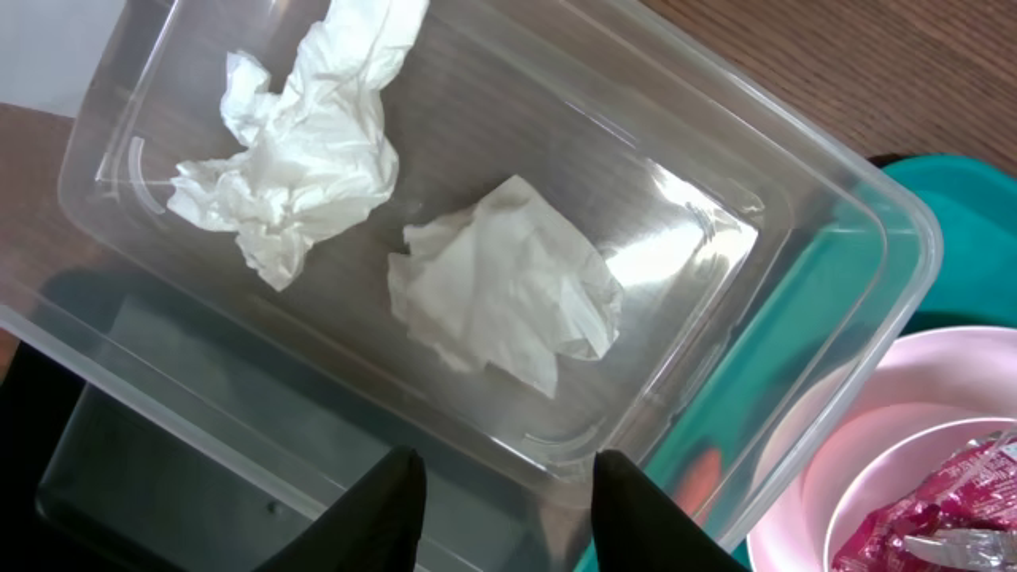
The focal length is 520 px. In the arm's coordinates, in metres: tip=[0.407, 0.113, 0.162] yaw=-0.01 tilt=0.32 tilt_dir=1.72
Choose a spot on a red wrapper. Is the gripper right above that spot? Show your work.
Red wrapper: at (965, 494)
Spot straight below the gripper: (523, 332)
Gap right in the picture ~ 0.193 m
Gap up in the picture ~ -0.072 m
Picture right, in the arm's axes = (cos(yaw), sin(yaw)) = (cos(-0.01), sin(-0.01)) = (1.000, -0.010)
Picture up, in the arm's axes = (-sin(yaw), cos(yaw)) = (0.010, 1.000)
Move = gap right * picture right + gap up * picture up = 0.193 * (1.000, -0.010) + (-0.072) * (0.010, 1.000) = (0.192, -0.074) m
New position = tip + move = (0.407, 0.113) + (0.192, -0.074) = (0.599, 0.039) m
Length of the move = sqrt(0.192**2 + (-0.074)**2) = 0.206 m
Lined up (within 0.02 m)? 0.206 >= 0.02, so no
